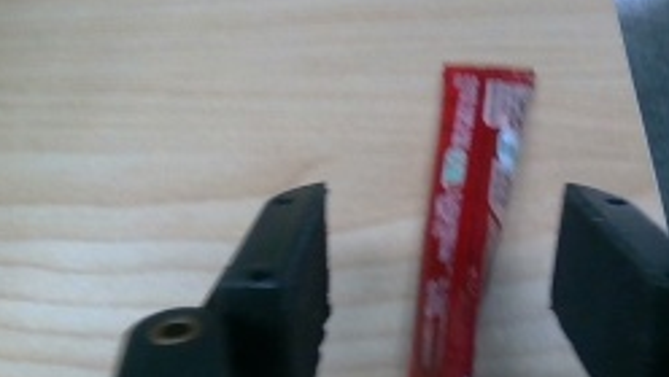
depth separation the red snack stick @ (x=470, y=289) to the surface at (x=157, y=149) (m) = 0.053
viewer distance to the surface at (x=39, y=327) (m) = 0.150
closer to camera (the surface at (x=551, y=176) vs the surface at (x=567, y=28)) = surface at (x=551, y=176)
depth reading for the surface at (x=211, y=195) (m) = 0.167
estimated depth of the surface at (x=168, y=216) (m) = 0.165
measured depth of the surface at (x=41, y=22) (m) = 0.229
